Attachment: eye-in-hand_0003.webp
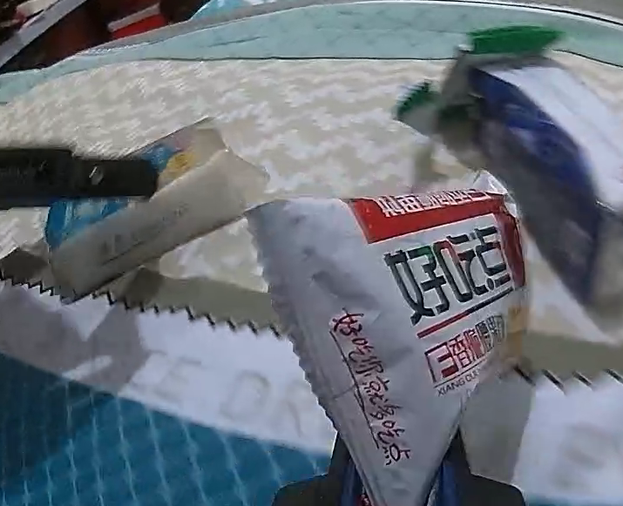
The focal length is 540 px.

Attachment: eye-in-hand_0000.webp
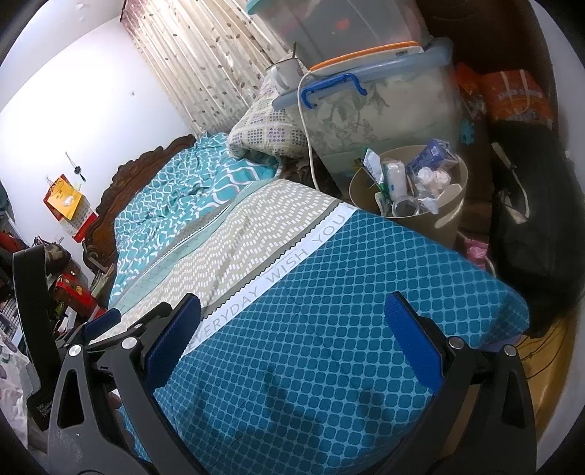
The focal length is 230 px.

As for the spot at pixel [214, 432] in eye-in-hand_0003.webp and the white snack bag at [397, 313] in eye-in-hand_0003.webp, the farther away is the spot at pixel [214, 432] in eye-in-hand_0003.webp.
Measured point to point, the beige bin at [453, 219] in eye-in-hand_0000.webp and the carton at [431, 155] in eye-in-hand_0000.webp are 11.5 centimetres apart.
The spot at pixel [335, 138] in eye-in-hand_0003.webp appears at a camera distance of 31.0 centimetres.
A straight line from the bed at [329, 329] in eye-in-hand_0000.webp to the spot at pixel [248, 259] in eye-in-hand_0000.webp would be 21.5 centimetres long.
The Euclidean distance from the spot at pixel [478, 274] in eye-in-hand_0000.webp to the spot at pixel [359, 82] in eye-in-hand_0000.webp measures 37.9 centimetres.
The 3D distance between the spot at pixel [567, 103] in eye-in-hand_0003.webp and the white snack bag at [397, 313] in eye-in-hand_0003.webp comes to 14.5 centimetres.
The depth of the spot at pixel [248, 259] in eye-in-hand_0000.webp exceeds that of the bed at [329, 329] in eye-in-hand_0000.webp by 17.4 centimetres.
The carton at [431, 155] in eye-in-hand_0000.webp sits 31.4 centimetres from the camera.
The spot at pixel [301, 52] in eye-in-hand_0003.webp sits 46.1 centimetres from the camera.
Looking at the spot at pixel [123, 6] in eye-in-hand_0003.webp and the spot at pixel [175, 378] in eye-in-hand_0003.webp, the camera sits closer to the spot at pixel [175, 378] in eye-in-hand_0003.webp.
